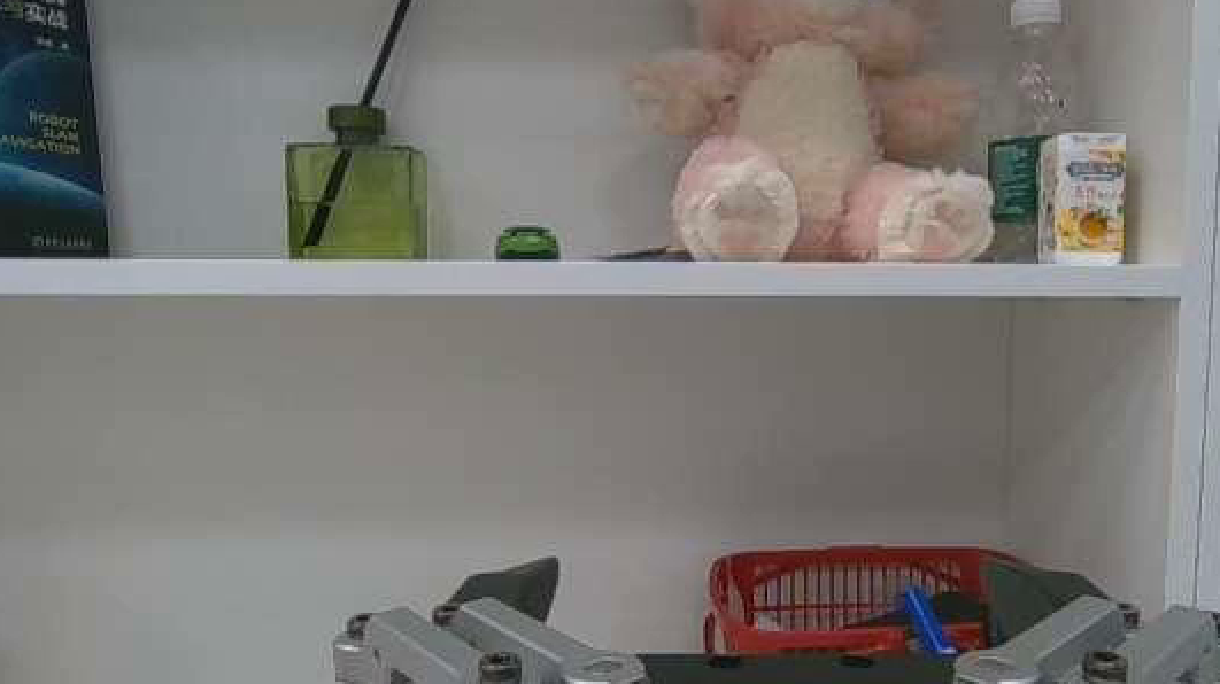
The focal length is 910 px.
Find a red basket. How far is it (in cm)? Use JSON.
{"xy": [780, 602], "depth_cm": 74.2}
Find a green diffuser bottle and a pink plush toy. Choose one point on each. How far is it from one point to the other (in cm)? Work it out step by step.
Green diffuser bottle: at (357, 189), depth ≈ 66.1 cm
Pink plush toy: at (805, 102), depth ≈ 60.0 cm
Gap in the image plane ≈ 32.6 cm
Depth gap = 66.1 − 60.0 = 6.1 cm
Straight-line distance = √(gap in the image plane² + depth gap²) = √(32.6² + 6.1²) = 33.2 cm
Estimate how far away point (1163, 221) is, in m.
0.528
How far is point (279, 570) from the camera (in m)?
0.718
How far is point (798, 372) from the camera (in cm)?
73.8
